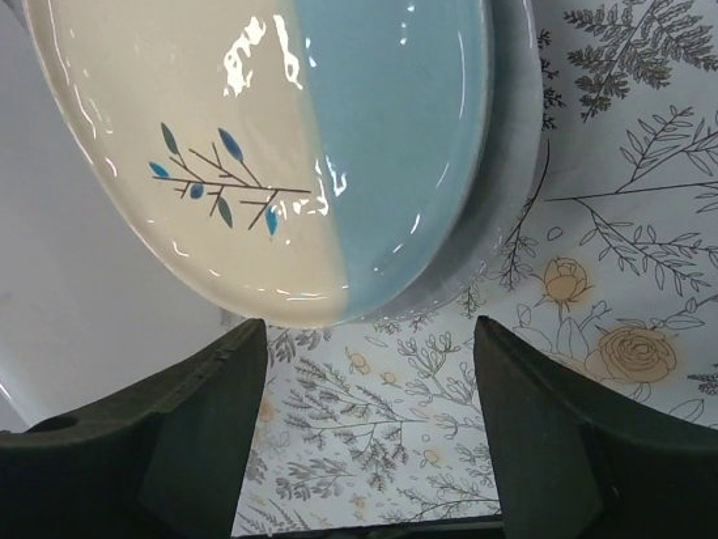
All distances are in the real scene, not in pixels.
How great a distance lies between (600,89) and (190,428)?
15.3 centimetres

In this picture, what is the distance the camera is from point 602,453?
0.065 m

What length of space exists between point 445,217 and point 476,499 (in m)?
0.203

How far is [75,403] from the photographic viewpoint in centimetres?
23.0

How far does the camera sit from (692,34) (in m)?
0.140

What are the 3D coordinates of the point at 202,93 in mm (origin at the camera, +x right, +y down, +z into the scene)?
(-59, -66, 192)

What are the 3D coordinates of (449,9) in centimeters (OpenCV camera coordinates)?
(2.3, -6.5, 12.6)

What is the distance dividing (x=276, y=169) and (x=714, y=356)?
17.2 cm

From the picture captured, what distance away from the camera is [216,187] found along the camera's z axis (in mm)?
212

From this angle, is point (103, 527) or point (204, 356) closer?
point (103, 527)

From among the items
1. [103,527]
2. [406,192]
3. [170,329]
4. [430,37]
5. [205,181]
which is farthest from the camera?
[170,329]

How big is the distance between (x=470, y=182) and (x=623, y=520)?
98 millimetres

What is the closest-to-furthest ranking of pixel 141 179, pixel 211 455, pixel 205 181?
pixel 211 455 < pixel 205 181 < pixel 141 179

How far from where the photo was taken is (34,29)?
0.222m

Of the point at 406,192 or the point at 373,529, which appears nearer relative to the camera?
the point at 406,192

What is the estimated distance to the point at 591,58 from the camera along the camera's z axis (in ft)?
0.515

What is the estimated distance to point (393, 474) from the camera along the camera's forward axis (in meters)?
0.319

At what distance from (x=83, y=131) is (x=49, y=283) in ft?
0.242

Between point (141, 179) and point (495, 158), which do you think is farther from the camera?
point (141, 179)

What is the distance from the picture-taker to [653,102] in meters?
0.153

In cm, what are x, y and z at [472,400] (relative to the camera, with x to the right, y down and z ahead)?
(5.6, 6.5, 25.3)

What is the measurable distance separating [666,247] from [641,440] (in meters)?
0.132

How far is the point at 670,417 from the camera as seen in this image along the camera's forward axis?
78 millimetres
